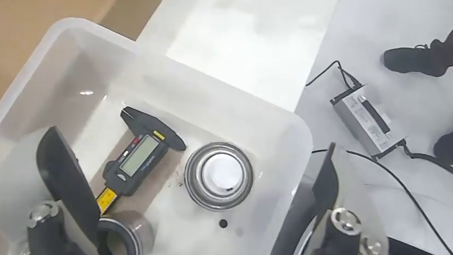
Operator: what's the real distance the black digital caliper seen at (x=123, y=175) to the white round cap seen at (x=222, y=173)
Answer in a sentence.
Robot: My estimate is 8.9 cm.
Operator: I need the width of the white round cap. Answer in a sentence.
Robot: It measures about 3.6 cm.
Operator: Please tell me the depth of the white round cap as seen from the camera. Answer in a sentence.
Robot: The depth is 23.4 cm.
